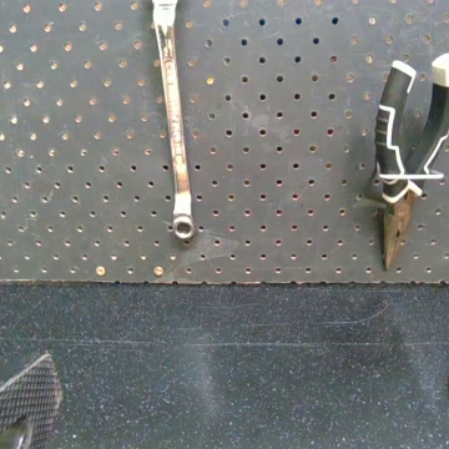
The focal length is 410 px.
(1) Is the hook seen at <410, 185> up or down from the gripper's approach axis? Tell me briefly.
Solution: Move the gripper down.
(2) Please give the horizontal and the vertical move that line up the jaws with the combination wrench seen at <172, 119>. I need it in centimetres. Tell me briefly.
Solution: Shift it 6.9 cm left and 0.9 cm up.
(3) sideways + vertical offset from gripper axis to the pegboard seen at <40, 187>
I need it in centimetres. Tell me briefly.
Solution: You'd move 18.6 cm left and 4.8 cm down.
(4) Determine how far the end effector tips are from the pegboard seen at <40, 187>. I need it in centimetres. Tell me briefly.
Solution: Estimated at 30.3 cm.
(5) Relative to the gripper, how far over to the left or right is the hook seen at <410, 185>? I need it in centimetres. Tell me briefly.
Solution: Around 10.8 cm right.
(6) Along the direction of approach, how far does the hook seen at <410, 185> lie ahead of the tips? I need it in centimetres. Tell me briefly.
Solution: About 21.3 cm.
